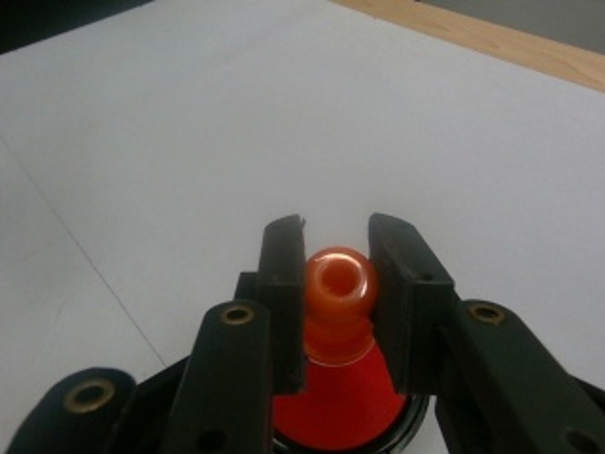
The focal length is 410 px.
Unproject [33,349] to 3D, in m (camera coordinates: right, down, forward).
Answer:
(-0.110, 0.050, 0.167)

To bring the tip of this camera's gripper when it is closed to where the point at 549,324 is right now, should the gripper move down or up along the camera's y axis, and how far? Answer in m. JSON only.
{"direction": "down", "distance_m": 0.032}

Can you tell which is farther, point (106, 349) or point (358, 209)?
point (358, 209)

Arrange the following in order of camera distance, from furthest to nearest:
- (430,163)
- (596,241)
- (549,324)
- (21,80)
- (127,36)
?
1. (127,36)
2. (21,80)
3. (430,163)
4. (596,241)
5. (549,324)

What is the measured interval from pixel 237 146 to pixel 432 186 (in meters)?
0.115

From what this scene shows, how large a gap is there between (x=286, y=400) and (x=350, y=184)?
121 millimetres

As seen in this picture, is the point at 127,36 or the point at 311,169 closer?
the point at 311,169

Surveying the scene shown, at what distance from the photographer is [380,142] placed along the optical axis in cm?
24.3

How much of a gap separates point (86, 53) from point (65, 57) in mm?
17

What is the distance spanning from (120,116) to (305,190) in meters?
0.147

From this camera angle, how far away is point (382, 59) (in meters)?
0.307

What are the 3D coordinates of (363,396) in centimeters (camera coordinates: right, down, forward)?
(2.0, 5.6, 13.5)

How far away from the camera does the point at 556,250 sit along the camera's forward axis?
0.607ft

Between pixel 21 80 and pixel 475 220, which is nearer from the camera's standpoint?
pixel 475 220

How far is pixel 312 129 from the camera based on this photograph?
0.254m

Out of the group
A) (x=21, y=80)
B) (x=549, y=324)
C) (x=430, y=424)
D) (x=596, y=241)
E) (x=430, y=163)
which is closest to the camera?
(x=430, y=424)

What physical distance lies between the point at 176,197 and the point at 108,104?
0.383ft

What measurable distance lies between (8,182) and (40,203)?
0.106 feet

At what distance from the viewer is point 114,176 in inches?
9.25

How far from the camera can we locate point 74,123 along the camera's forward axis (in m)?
0.272

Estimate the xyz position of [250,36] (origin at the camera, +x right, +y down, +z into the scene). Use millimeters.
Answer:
(-44, -160, 343)

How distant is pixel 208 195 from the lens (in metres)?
0.221

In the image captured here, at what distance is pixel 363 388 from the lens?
13.7 centimetres

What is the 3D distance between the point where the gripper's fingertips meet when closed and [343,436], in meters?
0.061

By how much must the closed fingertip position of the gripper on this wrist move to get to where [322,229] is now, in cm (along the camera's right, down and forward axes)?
(0.2, -0.5, 8.8)

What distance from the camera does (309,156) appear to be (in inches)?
9.34

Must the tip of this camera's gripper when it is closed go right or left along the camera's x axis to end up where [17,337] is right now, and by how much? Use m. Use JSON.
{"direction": "left", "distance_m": 0.127}
